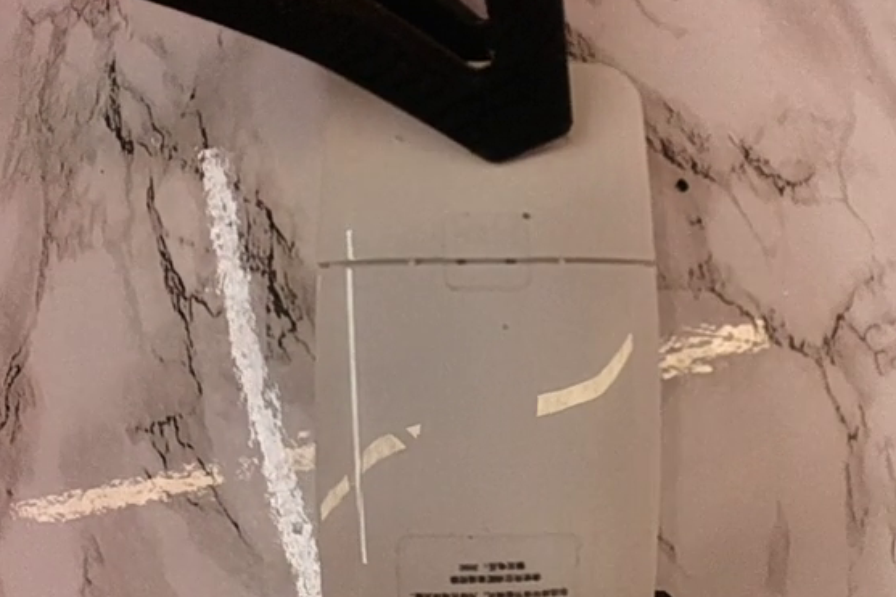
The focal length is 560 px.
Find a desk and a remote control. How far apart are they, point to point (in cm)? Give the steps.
Desk: at (808, 499), depth ~ 9.8 cm
Remote control: at (486, 433), depth ~ 8.3 cm
Difference in the image plane ~ 7.0 cm
Depth difference = 9.8 - 8.3 = 1.5 cm
Total distance = sqrt(difference in the image plane**2 + depth difference**2) = sqrt(7.0**2 + 1.5**2) = 7.2 cm
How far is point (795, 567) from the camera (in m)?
0.097
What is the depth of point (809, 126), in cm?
10.4
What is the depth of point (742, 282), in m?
0.101
